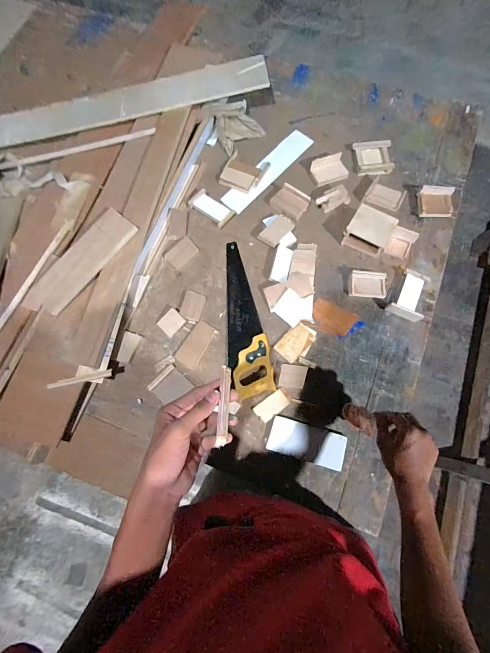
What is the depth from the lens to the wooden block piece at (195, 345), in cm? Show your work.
Opposite edges: (208, 324), (181, 366)
Physical size parallel to the image plane ≈ 12.6 cm
Size in pixels = √((208 - 181)² + (366 - 324)²) = 50 px
Focal length ≈ 320 px
Depth = focal length · physical size / size in pixels = 320 · 12.6 / 50 = 80.6 cm
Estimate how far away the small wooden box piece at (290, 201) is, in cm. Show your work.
Opposite edges: (275, 193), (305, 212)
Physical size parallel to the image plane ≈ 9.6 cm
Size in pixels = √((305 - 275)² + (212 - 193)²) = 36 px
Depth = focal length · physical size / size in pixels = 320 · 9.6 / 36 = 85.3 cm
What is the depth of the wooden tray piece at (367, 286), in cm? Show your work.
Opposite edges: (348, 284), (386, 284)
Physical size parallel to the image plane ≈ 9.6 cm
Size in pixels = 386 - 348 = 38 px
Depth = focal length · physical size / size in pixels = 320 · 9.6 / 38 = 80.8 cm
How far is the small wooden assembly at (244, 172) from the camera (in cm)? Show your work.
Opposite edges: (223, 167), (261, 179)
Physical size parallel to the image plane ≈ 11.3 cm
Size in pixels = √((261 - 223)² + (179 - 167)²) = 40 px
Depth = focal length · physical size / size in pixels = 320 · 11.3 / 40 = 90.4 cm
